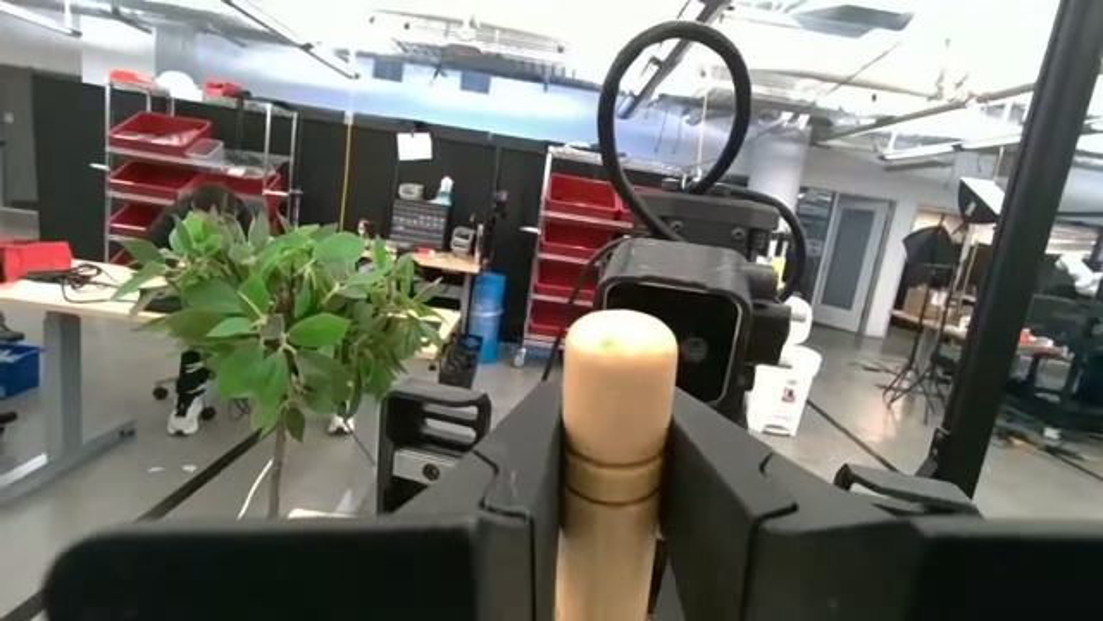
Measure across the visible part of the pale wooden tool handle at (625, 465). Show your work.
Real span ≈ 1.5 cm
Edges: (566, 464), (661, 467)
Span in the image = sqrt((661 - 566)^2 + (467 - 464)^2) = 95 px
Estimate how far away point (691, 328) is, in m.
0.179
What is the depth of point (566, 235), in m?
4.688
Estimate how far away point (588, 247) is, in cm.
470.3
